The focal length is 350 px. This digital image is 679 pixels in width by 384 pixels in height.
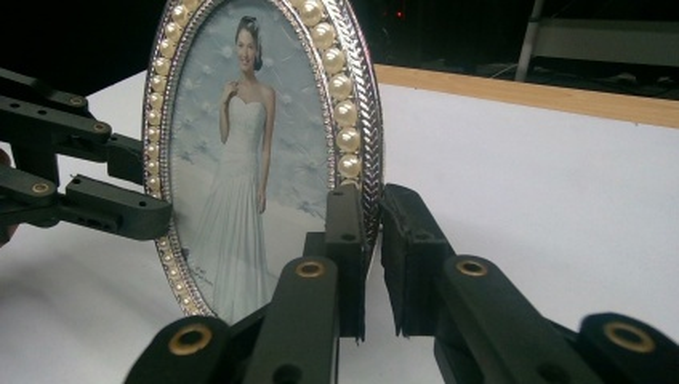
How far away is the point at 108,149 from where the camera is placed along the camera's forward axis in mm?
175

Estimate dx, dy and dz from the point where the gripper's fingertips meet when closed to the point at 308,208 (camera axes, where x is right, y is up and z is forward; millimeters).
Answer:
(-19, 1, 8)

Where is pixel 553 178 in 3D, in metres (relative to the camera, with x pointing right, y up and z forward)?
(0.159, 0.010, 0.257)

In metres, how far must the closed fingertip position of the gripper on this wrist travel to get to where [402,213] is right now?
0.03

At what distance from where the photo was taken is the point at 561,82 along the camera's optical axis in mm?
1544

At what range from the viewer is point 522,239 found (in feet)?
0.71

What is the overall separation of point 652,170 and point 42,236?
45.6 cm

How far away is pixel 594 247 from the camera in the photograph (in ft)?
0.68

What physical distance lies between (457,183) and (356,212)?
0.20 meters

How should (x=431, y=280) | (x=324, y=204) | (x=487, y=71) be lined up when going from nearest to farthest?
(x=431, y=280)
(x=324, y=204)
(x=487, y=71)

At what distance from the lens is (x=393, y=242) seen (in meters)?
0.09

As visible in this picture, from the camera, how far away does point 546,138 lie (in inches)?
11.64

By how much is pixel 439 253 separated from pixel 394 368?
0.376 feet

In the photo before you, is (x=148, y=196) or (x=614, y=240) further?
(x=614, y=240)

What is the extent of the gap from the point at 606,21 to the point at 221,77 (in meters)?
1.71

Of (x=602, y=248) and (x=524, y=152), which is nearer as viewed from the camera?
(x=602, y=248)

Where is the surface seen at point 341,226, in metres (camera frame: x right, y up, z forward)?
(0.001, -0.008, 0.079)

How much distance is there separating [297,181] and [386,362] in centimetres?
10.5

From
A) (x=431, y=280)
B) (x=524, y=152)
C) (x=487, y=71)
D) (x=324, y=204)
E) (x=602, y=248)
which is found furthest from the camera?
(x=487, y=71)

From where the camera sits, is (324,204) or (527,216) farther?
(527,216)

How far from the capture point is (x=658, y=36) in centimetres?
129.2

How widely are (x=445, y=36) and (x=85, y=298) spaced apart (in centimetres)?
172.2

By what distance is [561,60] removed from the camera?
1470 mm

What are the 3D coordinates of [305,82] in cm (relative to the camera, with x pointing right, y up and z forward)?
(-1.1, 3.4, 10.9)

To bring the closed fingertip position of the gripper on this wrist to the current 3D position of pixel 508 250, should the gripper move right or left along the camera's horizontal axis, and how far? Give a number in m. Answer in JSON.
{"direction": "right", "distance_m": 0.095}

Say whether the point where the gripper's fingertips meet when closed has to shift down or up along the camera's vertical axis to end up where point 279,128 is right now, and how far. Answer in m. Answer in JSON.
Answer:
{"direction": "up", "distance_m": 0.029}

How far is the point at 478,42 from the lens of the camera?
1.57m
